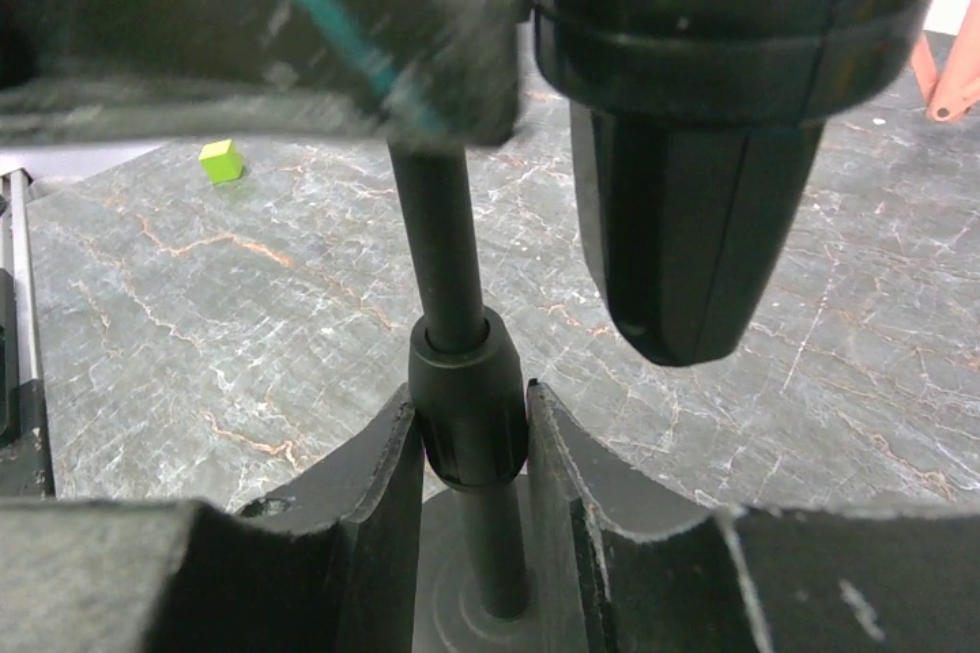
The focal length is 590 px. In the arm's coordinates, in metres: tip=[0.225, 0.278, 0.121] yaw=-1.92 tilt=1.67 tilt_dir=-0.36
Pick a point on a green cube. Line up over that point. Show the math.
Green cube: pixel (223, 163)
Going straight down, the gripper lands at: (523, 576)
Gap right in the picture ≈ -0.236 m
Gap up in the picture ≈ 0.351 m
Picture right, in the arm's axes = (cos(yaw), sin(yaw)) = (cos(-1.92), sin(-1.92)) = (-0.342, -0.940)
Picture up, in the arm's axes = (-sin(yaw), cos(yaw)) = (0.940, -0.342)
Move = gap right * picture right + gap up * picture up = -0.236 * (-0.342, -0.940) + 0.351 * (0.940, -0.342) = (0.411, 0.102) m
New position = tip + move = (0.225, 0.278) + (0.411, 0.102) = (0.636, 0.380) m
Length of the move = sqrt(0.411^2 + 0.102^2) = 0.423 m
Lined up already (within 0.02 m)? 0.423 >= 0.02, so no
